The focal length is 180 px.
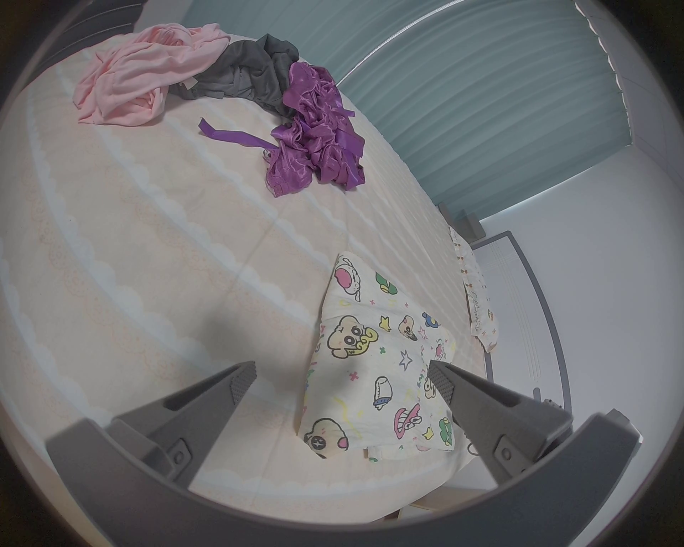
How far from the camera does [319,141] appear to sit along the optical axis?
24.4 cm

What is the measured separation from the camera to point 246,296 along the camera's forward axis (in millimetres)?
145

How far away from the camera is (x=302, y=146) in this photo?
0.264 metres

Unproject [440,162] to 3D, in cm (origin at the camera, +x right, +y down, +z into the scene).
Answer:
(77.4, -87.0, 119.9)

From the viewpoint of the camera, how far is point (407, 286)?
0.362 meters

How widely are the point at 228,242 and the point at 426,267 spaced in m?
0.489

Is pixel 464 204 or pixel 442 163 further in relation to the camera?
pixel 464 204

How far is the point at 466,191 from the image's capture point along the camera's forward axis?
1.322m

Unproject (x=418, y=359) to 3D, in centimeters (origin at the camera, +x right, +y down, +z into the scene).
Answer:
(9.3, 10.3, 19.9)

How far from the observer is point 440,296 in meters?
0.512

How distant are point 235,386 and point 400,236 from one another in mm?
437

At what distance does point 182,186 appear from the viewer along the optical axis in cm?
12.7

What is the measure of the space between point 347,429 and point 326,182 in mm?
328

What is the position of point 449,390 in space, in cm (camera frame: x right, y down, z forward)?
(5.2, 5.6, 7.2)

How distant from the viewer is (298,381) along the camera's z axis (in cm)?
14.7

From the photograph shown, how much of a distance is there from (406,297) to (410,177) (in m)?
0.949

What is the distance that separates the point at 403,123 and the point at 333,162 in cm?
126.6

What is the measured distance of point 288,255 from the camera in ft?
0.627

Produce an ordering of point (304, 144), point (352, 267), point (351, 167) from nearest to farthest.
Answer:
point (352, 267) < point (304, 144) < point (351, 167)

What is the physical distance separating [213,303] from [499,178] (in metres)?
1.939

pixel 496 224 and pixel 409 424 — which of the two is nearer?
pixel 409 424

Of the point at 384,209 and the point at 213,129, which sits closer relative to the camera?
the point at 213,129

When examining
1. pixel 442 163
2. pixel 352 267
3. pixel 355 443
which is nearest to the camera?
pixel 355 443
